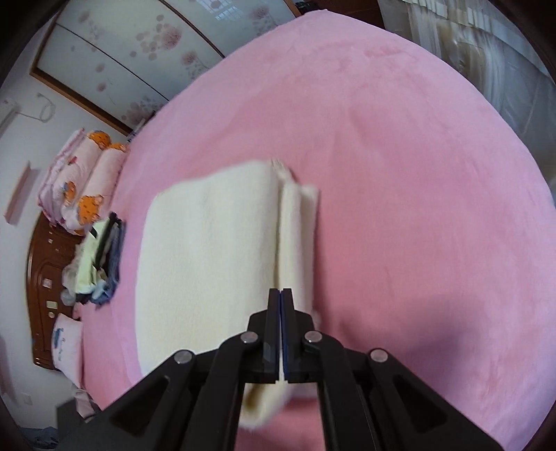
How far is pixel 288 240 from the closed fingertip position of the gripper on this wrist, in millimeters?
77

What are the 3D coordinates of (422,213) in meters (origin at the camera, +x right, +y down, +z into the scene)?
(0.138, -0.024, 0.172)

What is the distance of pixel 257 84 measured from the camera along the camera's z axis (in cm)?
46.1

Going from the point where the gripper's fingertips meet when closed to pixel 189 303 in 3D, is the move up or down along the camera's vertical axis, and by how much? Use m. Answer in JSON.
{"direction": "down", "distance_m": 0.039}

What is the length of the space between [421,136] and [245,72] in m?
0.635

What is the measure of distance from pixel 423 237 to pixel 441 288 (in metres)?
0.051

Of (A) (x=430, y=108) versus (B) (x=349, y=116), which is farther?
(B) (x=349, y=116)

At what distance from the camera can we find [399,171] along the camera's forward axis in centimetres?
19.7

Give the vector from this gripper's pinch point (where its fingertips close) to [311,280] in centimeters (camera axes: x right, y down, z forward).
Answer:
(2.9, 0.4, 7.2)

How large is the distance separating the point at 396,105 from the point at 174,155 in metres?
0.586

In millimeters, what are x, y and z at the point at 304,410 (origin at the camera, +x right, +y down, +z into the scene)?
(26, 183, 169)

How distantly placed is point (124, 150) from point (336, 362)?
163.7 cm

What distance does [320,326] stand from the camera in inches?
7.57

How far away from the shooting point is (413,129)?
8.08 inches

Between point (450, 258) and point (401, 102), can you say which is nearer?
point (450, 258)

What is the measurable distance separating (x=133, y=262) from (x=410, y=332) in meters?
0.593

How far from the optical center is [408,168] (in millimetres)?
193

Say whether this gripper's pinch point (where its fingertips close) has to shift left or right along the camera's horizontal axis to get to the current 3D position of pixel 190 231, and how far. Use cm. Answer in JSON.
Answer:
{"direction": "left", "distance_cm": 11.9}

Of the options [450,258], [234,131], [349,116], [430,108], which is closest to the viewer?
[450,258]

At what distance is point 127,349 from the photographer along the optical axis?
0.379m

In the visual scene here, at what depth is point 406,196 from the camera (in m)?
0.185

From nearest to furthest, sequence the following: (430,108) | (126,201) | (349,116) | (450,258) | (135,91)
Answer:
(450,258) → (430,108) → (349,116) → (126,201) → (135,91)

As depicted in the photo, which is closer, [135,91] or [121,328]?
[121,328]

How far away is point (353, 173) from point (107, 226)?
0.722 metres

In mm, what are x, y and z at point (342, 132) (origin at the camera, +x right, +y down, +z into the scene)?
(88, -150, 264)

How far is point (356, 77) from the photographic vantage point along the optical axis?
0.289 metres

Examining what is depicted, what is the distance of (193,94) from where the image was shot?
0.769 metres
